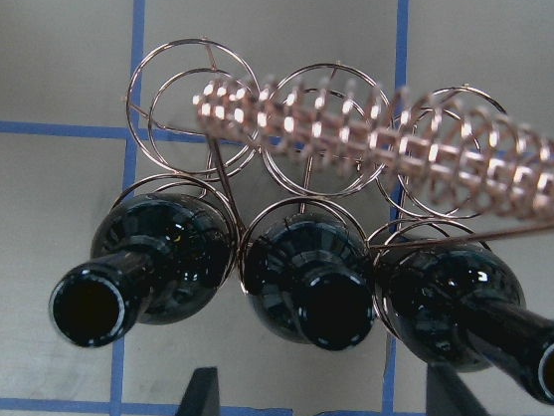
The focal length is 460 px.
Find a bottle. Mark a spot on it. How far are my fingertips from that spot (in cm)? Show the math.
Where the fingertips would meet: at (321, 385), depth ≈ 16.0 cm
Bottle: at (163, 248), depth ≈ 20.8 cm
Forward = object depth - fingertip depth = 20.8 - 16.0 = 4.8 cm
Right of the fingertips ≈ -6.8 cm
Down from the fingertips ≈ -4.4 cm
Distance = √(forward² + right² + down²) = √(4.8² + (-6.8)² + (-4.4)²) = 9.4 cm
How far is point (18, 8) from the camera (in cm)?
39.9
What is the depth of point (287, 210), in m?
0.406
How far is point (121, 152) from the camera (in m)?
0.402
